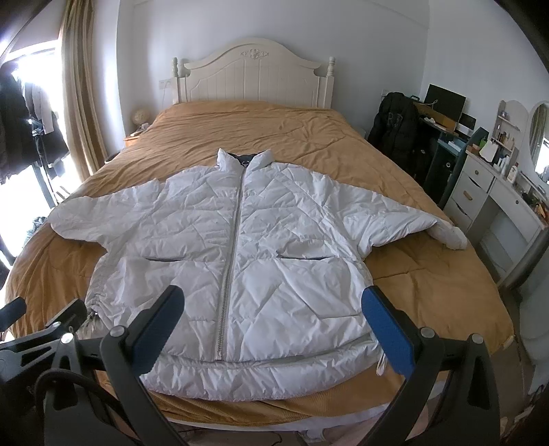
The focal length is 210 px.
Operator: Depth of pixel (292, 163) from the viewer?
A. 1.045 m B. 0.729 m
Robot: B.
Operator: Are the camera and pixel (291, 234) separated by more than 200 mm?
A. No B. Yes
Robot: B.
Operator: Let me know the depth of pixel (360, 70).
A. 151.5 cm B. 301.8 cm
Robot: A.
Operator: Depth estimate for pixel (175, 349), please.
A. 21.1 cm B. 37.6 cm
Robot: A.
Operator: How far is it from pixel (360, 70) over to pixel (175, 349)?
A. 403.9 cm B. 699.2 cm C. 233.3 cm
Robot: C.
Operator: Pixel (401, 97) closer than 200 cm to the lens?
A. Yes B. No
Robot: A.
